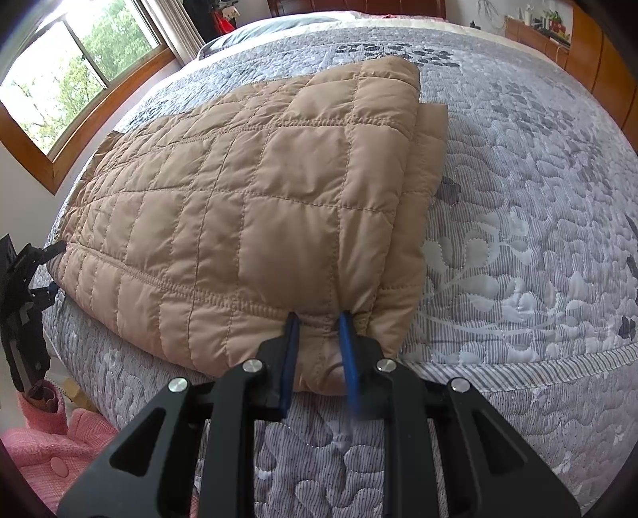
### Which of these is closer to the viewer: point [226, 264] or point [241, 129]?
Point [226, 264] is closer.

### If I'm looking through this camera, how far away is the tan quilted jacket at pixel [247, 207]?
It's roughly 4.9 inches from the lens.

### Which is farther away in this picture, point [458, 138] or the grey patterned bedspread at pixel [518, 239]?
point [458, 138]

### Could you check if point [174, 363] is closer to the camera than 10 inches? Answer yes or no.
Yes.

### Estimate the camera's range to point [444, 341].
It's about 4.5 inches away.

### Tell me the distance between the camera and point [278, 177].
4.9 inches or so.

